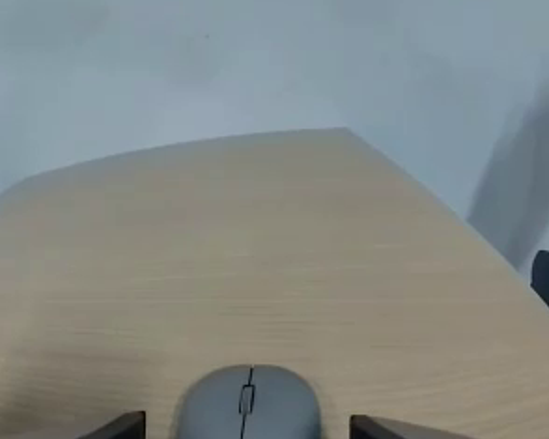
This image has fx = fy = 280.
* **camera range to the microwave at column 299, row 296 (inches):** no microwave in view
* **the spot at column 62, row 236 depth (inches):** 12.1
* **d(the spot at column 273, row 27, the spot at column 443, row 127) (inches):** 19.6
